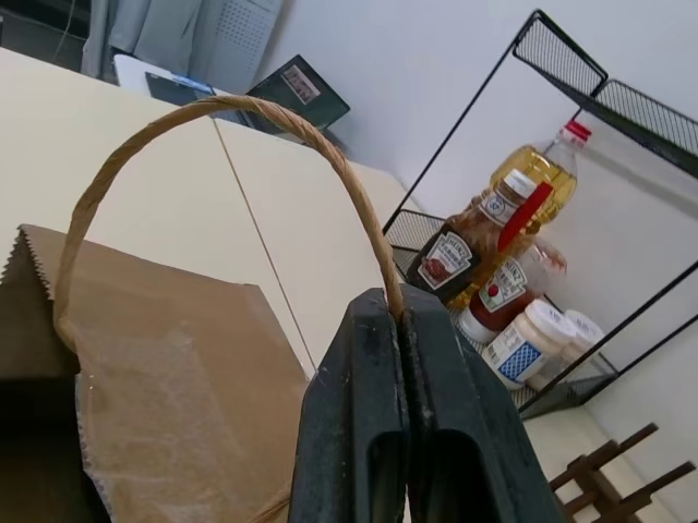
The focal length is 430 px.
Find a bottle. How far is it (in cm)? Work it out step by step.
Pixel: (461, 251)
Opposite edges: (452, 215), (496, 254)
Span in the image = √((496 - 452)² + (254 - 215)²) = 59 px
True span ≈ 7.0 cm
Distance = focal length · true span / span in the image = 430 · 7.0 / 59 = 51.0 cm
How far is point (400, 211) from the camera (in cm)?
58.3
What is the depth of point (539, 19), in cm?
47.1
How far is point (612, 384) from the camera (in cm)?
53.0
